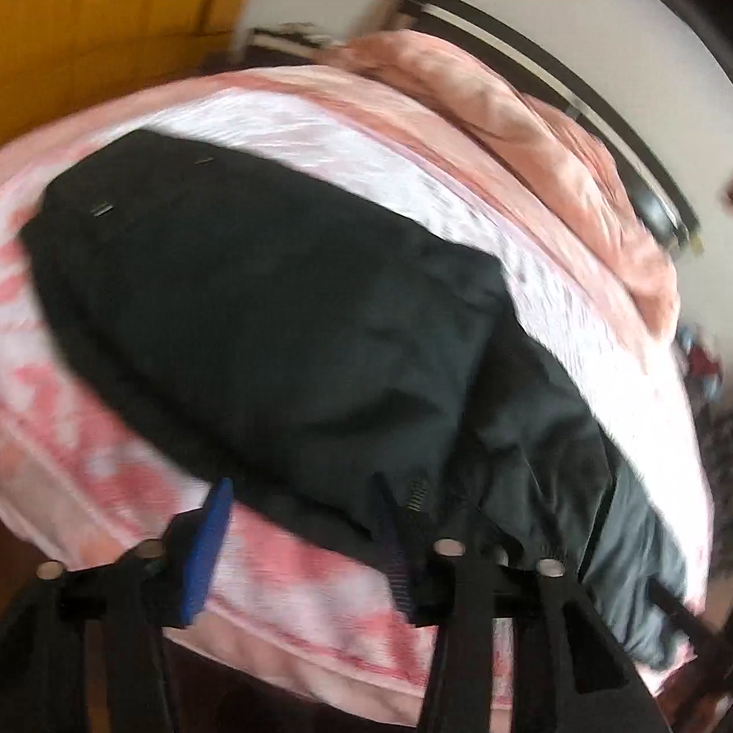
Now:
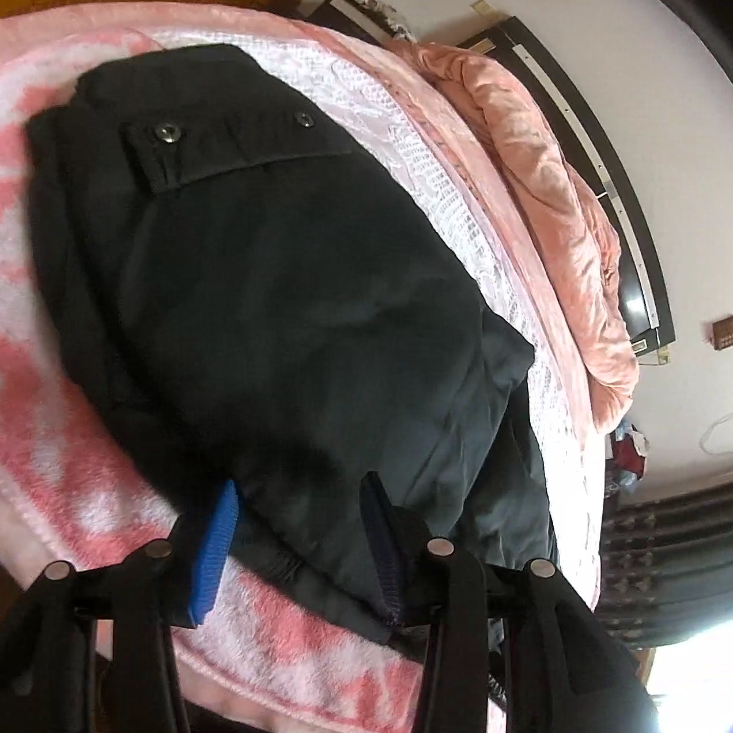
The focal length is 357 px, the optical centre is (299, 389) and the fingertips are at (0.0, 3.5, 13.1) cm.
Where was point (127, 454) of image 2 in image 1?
[130, 421]
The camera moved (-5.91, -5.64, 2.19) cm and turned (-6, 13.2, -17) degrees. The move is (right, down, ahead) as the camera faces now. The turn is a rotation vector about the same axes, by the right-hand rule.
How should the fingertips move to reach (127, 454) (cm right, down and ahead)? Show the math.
Same point in image 1: (130, 421)
Lens distortion: too large to triangulate
Estimated depth ≈ 11.4 cm
Right of the camera ≈ -6.1 cm
Down from the camera ≈ 2.3 cm
From the fingertips = (right, down, depth) − fingertips = (-6.1, 2.3, 11.4) − (0.0, 3.5, 13.1) = (-6.1, -1.2, -1.7) cm
Between the fingers? no
